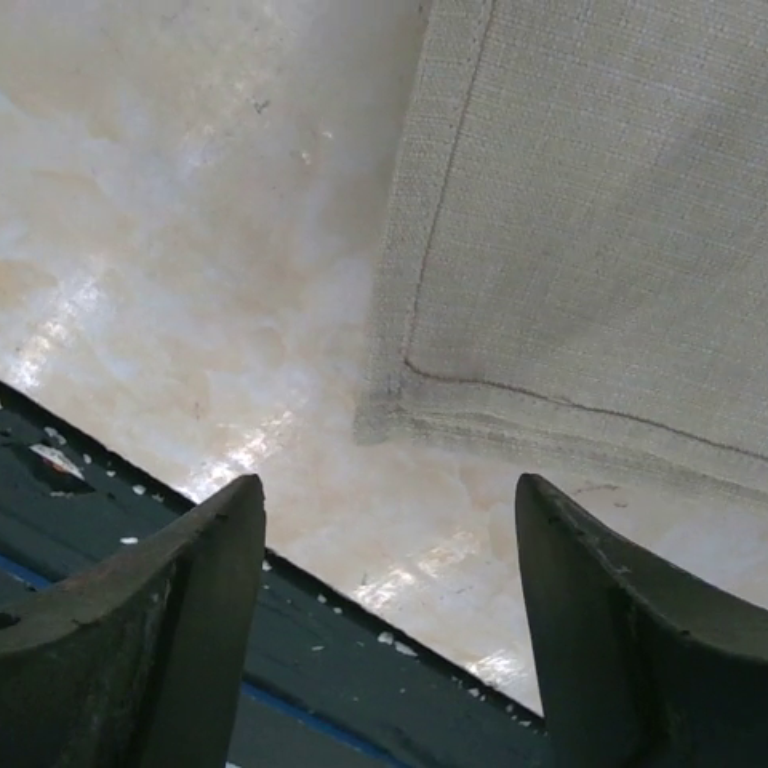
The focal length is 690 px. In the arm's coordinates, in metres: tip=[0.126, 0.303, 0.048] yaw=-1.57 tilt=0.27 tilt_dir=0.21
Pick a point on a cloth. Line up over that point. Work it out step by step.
Cloth: at (730, 288)
Spot straight below the gripper: (400, 390)
Error right in the image ~ 0.074 m
Error up in the image ~ 0.034 m
Image right, in the arm's axes = (cos(yaw), sin(yaw)) = (cos(-1.57), sin(-1.57)) = (0.001, -1.000)
Image up, in the arm's axes = (-sin(yaw), cos(yaw)) = (1.000, 0.001)
Move = error right * image right + error up * image up = 0.074 * (0.001, -1.000) + 0.034 * (1.000, 0.001) = (0.034, -0.074) m
New position = tip + move = (0.126, 0.303) + (0.034, -0.074) = (0.160, 0.229) m
Distance to move = sqrt(0.034**2 + (-0.074)**2) = 0.081 m
Lined up before the move (within 0.02 m)? 0.081 >= 0.02, so no
